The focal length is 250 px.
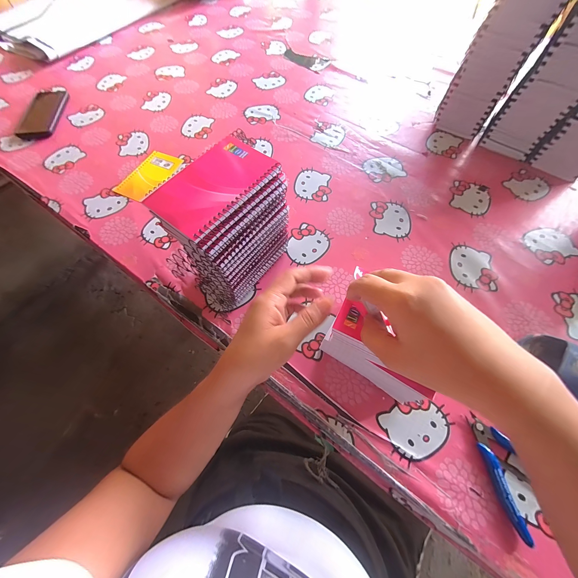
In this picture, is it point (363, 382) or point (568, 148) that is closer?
point (363, 382)

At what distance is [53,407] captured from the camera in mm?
1145

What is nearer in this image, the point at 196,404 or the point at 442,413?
the point at 196,404

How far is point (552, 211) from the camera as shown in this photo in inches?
18.19

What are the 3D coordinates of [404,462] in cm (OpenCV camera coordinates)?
(13.9, 21.0, 29.8)

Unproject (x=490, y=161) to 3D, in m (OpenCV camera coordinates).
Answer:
(0.425, -0.269, 0.521)

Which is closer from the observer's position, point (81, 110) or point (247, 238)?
point (247, 238)

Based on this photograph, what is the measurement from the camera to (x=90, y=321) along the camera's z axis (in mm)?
1357

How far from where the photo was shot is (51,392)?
3.839 feet

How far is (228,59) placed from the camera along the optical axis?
701 millimetres

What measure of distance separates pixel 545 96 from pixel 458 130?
135 mm

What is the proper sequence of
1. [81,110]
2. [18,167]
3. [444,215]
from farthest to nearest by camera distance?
[81,110]
[18,167]
[444,215]

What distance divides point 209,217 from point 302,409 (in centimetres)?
26.0

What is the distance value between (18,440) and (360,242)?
1.615m

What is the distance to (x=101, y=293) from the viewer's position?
1382 mm

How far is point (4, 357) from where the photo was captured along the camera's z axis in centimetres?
117.8

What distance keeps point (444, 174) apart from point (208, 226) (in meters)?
0.505

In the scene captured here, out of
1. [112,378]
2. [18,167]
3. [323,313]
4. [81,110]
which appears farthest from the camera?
[112,378]

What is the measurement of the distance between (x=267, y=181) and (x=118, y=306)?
141.3 centimetres

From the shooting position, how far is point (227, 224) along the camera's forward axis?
10.00 inches

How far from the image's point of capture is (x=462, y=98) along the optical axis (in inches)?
19.66

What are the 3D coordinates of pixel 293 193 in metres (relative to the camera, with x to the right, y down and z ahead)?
(0.009, -0.188, 0.485)

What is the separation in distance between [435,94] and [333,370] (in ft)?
2.378
